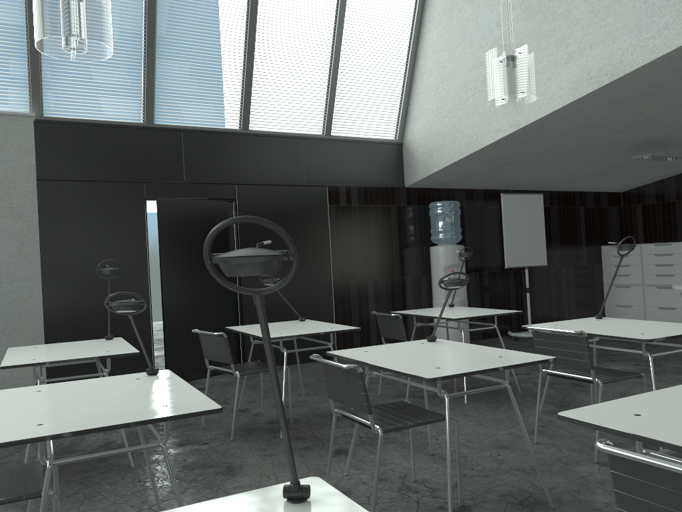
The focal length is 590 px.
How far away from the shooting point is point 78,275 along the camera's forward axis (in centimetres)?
551

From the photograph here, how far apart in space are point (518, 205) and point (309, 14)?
349 cm

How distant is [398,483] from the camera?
2980mm

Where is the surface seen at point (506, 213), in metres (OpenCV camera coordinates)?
(2.10, -0.54, 7.50)

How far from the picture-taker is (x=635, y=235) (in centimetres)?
896

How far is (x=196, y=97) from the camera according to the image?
6003 millimetres

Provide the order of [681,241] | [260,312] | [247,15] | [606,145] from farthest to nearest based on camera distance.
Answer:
[681,241] → [606,145] → [247,15] → [260,312]

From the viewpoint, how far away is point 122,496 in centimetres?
297

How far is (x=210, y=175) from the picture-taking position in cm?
612

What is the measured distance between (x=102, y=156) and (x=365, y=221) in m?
2.93

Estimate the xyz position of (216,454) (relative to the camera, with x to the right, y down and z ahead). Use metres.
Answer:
(-0.75, 1.19, 3.55)

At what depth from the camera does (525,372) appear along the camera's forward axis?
5.53 m

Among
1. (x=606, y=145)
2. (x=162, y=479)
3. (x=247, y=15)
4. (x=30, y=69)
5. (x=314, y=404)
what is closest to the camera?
(x=162, y=479)

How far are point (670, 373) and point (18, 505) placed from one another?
5027 mm

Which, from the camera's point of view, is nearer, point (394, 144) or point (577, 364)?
point (577, 364)

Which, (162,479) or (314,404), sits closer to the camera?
(162,479)

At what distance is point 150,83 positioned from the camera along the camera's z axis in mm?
5761

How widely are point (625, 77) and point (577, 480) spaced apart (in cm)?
323

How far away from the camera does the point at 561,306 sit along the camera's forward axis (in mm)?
8436

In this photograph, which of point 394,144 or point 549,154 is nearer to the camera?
point 549,154

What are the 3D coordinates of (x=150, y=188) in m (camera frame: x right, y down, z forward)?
(-1.89, -0.67, 5.85)

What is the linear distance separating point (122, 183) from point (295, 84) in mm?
2139

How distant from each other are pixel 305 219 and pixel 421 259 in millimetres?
1626
